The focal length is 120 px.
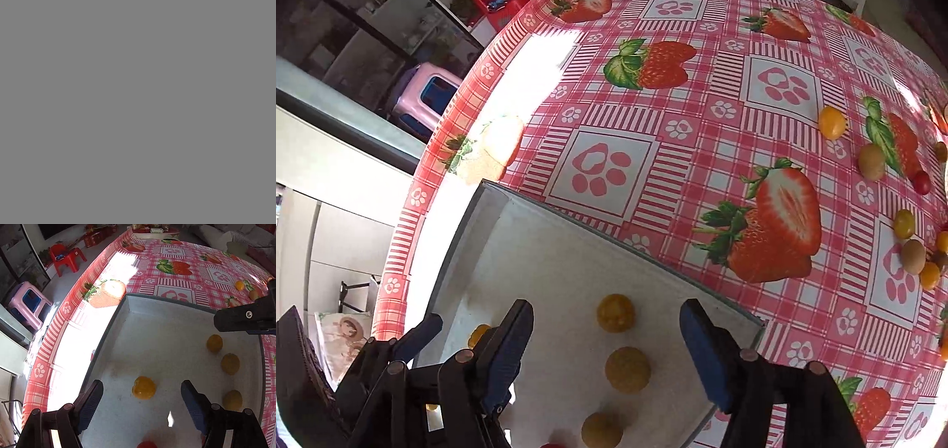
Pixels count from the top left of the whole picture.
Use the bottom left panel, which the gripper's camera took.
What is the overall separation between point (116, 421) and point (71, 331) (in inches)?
5.25

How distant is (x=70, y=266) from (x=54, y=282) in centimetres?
33.3

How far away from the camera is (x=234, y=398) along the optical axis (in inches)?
3.58

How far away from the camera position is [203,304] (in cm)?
19.1

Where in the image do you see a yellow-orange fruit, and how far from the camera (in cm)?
[143, 387], 11.3 cm

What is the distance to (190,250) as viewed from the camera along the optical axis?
323mm

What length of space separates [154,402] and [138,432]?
0.040 metres

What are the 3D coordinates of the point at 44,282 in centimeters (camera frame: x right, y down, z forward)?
(-135.6, -81.5, 131.0)

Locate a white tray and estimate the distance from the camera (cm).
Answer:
(161, 324), 17.4 cm

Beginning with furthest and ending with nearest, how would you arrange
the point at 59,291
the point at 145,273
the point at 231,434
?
the point at 59,291
the point at 145,273
the point at 231,434

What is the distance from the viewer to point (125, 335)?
0.170m

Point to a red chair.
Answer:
[66,258]

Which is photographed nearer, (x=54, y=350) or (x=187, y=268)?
(x=54, y=350)

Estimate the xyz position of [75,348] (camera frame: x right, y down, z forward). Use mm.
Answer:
(-87, 16, 157)

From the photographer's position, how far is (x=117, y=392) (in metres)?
0.131

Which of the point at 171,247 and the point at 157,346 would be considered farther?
the point at 171,247

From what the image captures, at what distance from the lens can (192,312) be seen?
6.09 inches

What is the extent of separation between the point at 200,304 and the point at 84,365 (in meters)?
0.205

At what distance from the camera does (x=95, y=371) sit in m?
0.127

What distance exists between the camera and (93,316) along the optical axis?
0.188m

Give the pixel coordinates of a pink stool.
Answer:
(30,306)
